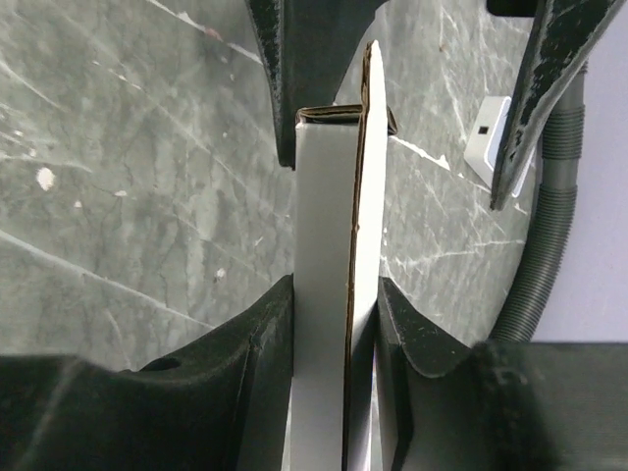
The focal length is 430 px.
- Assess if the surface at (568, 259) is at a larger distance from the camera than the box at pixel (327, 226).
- yes
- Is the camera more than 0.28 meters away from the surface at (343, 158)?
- no
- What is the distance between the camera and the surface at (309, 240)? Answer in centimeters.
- 12.2 centimeters
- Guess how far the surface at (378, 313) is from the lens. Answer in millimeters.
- 113 millimeters
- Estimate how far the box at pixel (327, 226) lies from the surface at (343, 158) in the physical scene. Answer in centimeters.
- 1.9 centimeters
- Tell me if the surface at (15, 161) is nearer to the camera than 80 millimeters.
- no
